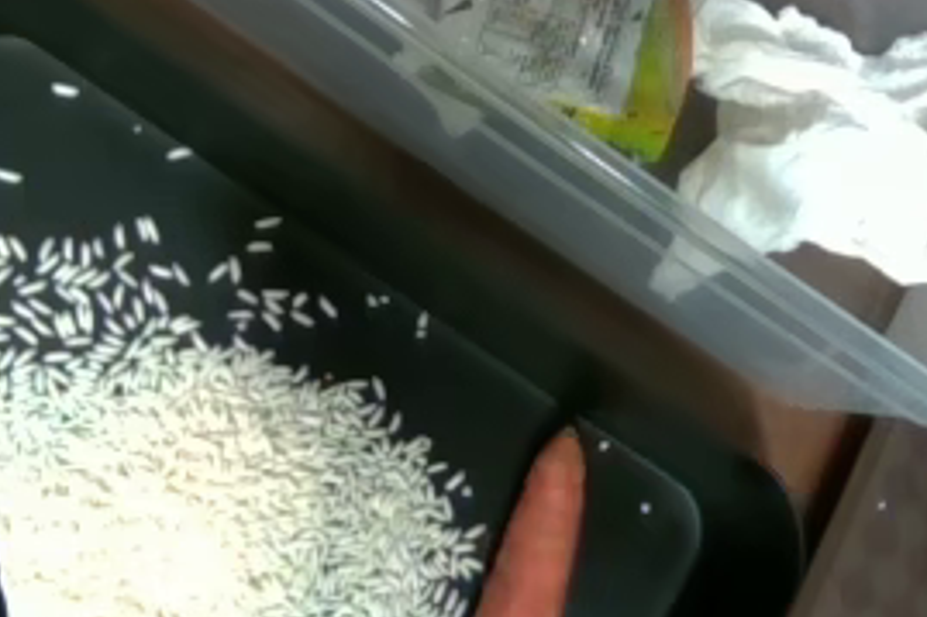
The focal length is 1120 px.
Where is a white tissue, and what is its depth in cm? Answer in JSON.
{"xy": [866, 160], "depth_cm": 30.4}
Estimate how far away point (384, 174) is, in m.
0.320
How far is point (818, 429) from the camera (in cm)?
34.6
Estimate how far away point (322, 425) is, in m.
0.299
